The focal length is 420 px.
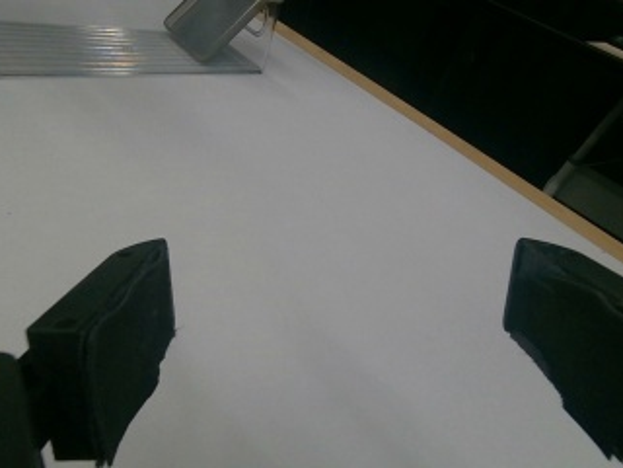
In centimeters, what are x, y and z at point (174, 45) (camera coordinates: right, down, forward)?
(-13.4, -18.4, 40.8)

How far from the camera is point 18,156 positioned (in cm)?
23.3

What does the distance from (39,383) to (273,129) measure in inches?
12.32

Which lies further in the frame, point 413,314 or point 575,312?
point 413,314

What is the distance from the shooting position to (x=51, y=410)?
0.06 metres

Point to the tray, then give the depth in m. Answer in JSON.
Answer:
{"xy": [94, 47], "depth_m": 0.353}

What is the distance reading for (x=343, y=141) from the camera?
1.247 ft

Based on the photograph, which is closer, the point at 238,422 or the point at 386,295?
the point at 238,422

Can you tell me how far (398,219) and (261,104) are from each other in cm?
16.9

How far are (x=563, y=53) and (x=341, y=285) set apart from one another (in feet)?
3.35

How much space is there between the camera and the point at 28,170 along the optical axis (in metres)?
0.23

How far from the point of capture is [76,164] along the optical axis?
243mm

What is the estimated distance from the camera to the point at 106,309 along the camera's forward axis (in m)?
0.07

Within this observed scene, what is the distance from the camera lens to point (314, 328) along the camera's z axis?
0.690 feet

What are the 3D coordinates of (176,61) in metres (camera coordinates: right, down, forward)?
(-0.125, -0.159, 0.384)

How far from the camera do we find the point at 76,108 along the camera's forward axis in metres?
0.29

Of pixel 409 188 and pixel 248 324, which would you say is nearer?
pixel 248 324

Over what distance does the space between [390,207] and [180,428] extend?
0.22 m
